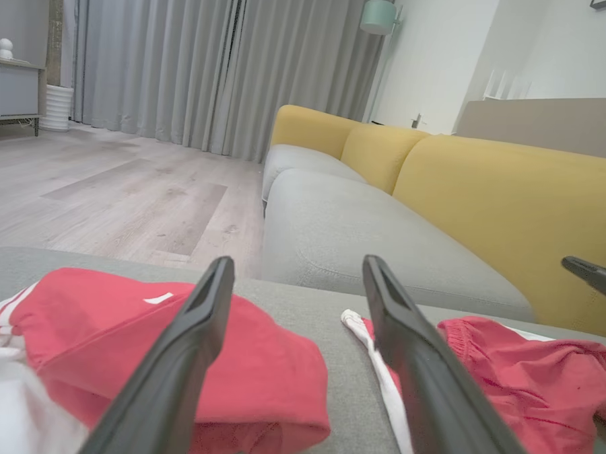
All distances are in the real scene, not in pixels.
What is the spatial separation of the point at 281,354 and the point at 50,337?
5.99 inches

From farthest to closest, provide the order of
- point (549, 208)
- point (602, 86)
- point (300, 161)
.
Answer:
point (300, 161), point (602, 86), point (549, 208)

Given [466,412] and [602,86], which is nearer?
[466,412]

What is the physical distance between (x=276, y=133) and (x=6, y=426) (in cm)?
277.8

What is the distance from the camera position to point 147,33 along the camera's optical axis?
10.286 feet

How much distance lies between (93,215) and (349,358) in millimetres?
1395

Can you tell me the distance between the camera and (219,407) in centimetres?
15.3

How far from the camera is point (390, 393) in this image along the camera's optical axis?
258mm

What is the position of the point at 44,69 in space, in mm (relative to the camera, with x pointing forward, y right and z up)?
(2239, -1807, 1105)

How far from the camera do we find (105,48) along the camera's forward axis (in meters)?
3.104

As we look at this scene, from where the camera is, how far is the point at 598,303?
658 mm

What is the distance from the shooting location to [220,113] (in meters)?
3.445

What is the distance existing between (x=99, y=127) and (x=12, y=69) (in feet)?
4.479

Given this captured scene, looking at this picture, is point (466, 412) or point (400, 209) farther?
point (400, 209)

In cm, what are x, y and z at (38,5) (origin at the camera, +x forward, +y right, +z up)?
(248.1, -206.5, 174.2)

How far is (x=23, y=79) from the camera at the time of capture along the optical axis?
81.76 inches

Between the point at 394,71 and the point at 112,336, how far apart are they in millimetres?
3255

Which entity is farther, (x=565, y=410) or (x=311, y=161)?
(x=311, y=161)

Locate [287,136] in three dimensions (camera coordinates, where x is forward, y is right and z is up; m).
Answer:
(2.770, -0.125, 0.753)

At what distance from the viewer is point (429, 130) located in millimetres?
2102

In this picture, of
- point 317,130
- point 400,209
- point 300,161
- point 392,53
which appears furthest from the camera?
point 392,53

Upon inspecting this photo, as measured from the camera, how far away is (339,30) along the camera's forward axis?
10.957ft

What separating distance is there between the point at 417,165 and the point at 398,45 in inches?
79.55
